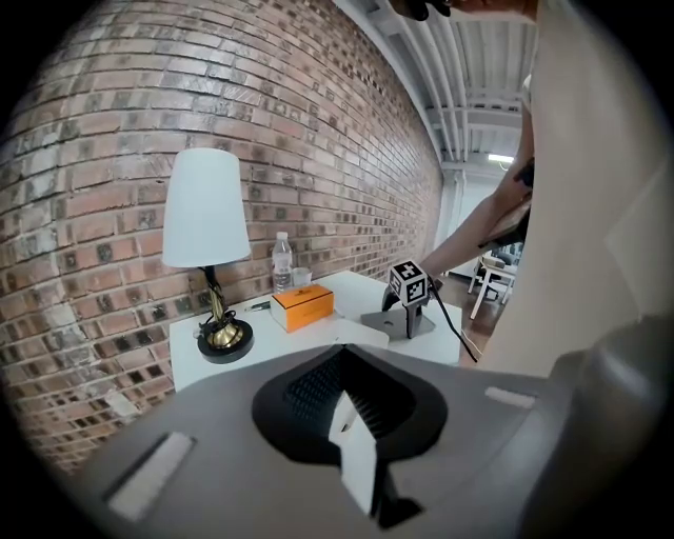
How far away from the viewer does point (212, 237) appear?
214 mm

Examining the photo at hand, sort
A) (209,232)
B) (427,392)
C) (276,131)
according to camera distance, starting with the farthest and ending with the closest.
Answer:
1. (276,131)
2. (209,232)
3. (427,392)

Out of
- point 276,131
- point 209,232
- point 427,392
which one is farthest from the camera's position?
point 276,131

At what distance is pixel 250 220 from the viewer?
0.470m

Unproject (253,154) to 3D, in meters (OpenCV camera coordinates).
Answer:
(-0.273, -0.364, 0.407)

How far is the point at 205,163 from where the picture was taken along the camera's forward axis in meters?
0.186

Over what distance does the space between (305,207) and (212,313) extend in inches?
20.67

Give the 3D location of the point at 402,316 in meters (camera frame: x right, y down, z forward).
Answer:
(0.226, 0.171, 0.527)

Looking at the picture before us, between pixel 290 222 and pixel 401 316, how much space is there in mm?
544

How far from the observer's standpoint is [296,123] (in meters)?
0.473

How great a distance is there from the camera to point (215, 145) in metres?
0.313

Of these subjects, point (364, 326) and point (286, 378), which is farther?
point (364, 326)

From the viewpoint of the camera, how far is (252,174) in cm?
42.7

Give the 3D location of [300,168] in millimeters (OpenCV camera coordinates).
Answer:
(-151, -392, 558)

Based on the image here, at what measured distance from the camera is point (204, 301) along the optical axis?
407mm

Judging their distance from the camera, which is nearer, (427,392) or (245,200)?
(427,392)

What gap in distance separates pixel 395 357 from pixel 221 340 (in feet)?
1.269

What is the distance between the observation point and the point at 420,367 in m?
0.067

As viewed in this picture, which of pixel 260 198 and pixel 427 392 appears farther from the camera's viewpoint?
pixel 260 198

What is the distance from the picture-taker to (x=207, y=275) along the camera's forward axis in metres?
0.266

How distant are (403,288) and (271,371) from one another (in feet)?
1.044

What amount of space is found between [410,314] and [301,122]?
0.773 metres

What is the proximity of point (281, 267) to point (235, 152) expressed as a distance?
1.306ft
